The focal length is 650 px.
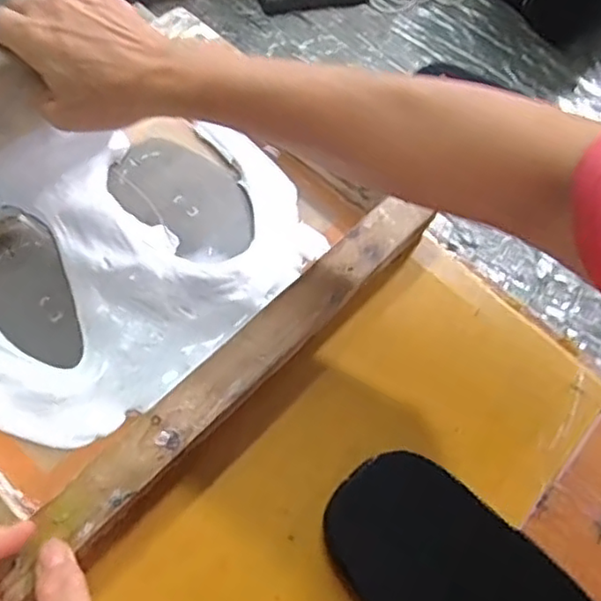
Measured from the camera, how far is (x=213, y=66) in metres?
0.33

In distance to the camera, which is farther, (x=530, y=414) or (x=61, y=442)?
(x=530, y=414)

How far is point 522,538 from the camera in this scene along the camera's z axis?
1.269 feet

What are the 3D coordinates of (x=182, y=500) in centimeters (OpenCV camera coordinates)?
(-7.0, 11.5, 38.6)

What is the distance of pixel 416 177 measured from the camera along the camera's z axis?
338mm

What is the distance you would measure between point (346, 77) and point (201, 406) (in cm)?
19.7

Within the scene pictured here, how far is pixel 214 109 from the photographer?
13.33 inches

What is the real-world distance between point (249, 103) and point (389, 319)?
0.19m

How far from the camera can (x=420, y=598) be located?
0.38m

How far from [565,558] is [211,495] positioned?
207mm

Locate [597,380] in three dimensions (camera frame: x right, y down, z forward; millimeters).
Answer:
(194, 50, 451)

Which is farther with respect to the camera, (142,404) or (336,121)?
(142,404)

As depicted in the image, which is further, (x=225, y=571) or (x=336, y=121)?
(x=225, y=571)

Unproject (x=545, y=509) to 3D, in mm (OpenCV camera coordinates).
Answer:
(145, 123, 415)

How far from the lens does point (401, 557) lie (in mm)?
378

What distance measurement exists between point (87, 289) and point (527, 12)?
0.52 m

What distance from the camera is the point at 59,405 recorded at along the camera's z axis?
38.2cm

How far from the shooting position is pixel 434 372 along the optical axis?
443 millimetres

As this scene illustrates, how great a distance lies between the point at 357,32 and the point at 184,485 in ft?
1.52

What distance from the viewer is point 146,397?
398 mm

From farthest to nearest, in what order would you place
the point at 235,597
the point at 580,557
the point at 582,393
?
the point at 582,393 → the point at 580,557 → the point at 235,597

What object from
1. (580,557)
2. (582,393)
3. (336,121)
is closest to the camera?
(336,121)

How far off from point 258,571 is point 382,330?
0.17m
